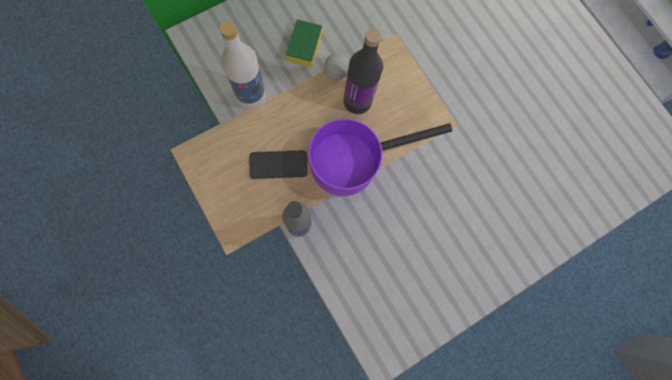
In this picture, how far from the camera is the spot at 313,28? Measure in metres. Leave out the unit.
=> 1.096
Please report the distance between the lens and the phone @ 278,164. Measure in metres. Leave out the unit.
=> 1.041
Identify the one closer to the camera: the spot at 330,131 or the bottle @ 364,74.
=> bottle @ 364,74
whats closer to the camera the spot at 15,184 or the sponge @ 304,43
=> sponge @ 304,43
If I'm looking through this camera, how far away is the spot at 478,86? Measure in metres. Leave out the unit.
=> 1.123
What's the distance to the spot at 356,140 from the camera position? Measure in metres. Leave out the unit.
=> 1.068
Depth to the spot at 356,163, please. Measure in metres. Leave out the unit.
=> 1.056
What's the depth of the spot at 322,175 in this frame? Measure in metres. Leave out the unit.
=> 1.045
